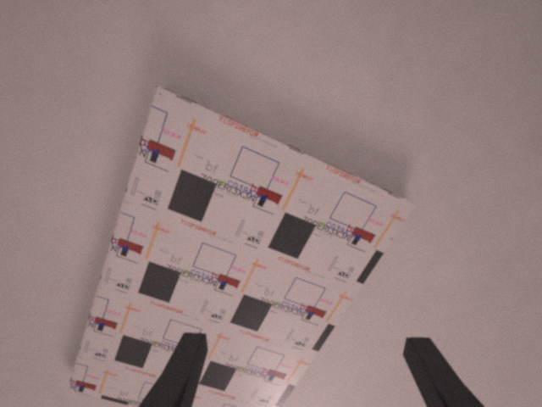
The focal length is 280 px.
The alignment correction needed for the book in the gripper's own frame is 0.042 m to the left and 0.008 m up.
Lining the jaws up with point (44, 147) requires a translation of 0.139 m to the left and 0.073 m up.
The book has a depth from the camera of 0.166 m.
